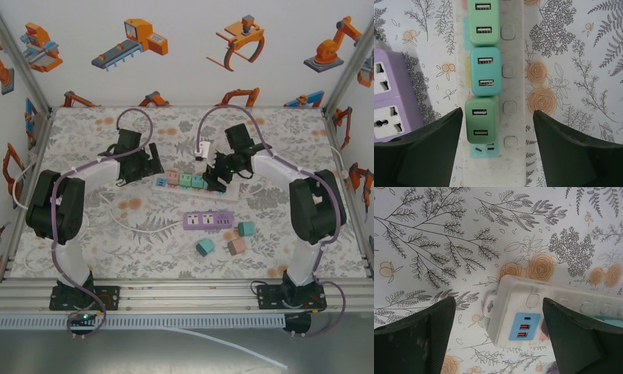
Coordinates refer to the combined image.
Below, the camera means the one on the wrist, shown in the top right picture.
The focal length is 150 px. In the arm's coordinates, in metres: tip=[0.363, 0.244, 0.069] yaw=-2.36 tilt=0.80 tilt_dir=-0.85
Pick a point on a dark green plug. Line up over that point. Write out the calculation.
Dark green plug: pixel (482, 119)
Spot straight below the gripper: (497, 112)
Gap right in the picture: about -0.013 m
Gap up in the picture: about -0.002 m
Picture right, in the arm's axes = (cos(yaw), sin(yaw)) = (cos(-2.36), sin(-2.36)) = (-0.710, -0.704)
Picture up, in the arm's axes = (-sin(yaw), cos(yaw)) = (0.704, -0.710)
Move = gap right * picture right + gap up * picture up = -0.013 * (-0.710, -0.704) + (-0.002) * (0.704, -0.710) = (0.008, 0.011) m
New position = tip + move = (0.363, 0.244) + (0.008, 0.011) = (0.371, 0.255) m
Length of the move = sqrt(0.008^2 + 0.011^2) = 0.014 m
Lined up before the move (within 0.02 m)? 0.014 < 0.02, so yes
